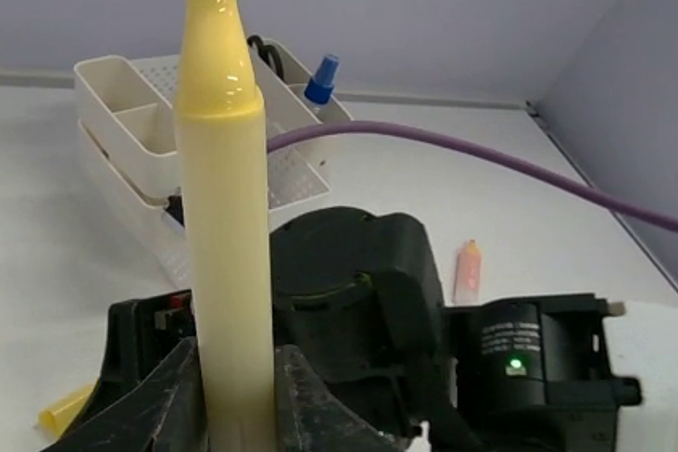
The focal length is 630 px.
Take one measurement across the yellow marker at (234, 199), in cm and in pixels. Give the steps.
Actual size ≈ 1.3 cm
Opposite edges: (184, 201), (266, 198)
Size in the image = √((266 − 184)² + (201 − 198)²) = 82 px
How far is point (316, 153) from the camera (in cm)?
54.4
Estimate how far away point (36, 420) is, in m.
0.432
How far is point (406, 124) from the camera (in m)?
0.829
